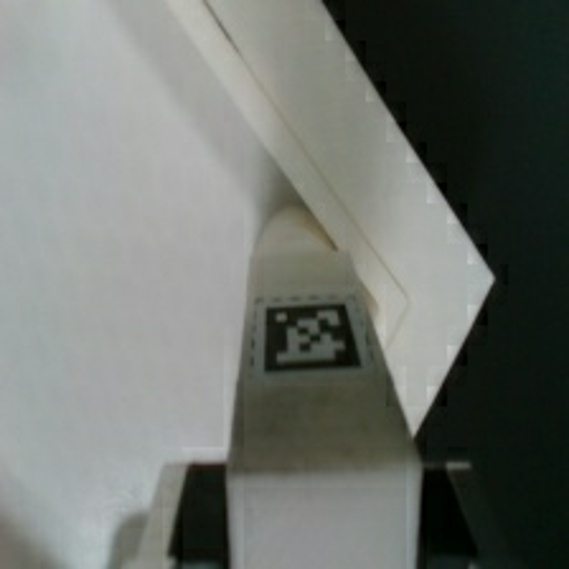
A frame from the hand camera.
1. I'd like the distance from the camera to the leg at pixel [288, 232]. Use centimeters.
~14.1 cm.
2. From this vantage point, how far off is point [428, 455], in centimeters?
~17.5 cm.
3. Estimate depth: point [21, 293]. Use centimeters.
~15.0 cm.
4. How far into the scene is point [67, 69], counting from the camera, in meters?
~0.138 m.
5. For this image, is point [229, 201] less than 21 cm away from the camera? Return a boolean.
True
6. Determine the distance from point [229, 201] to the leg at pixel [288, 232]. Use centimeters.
~2.4 cm.
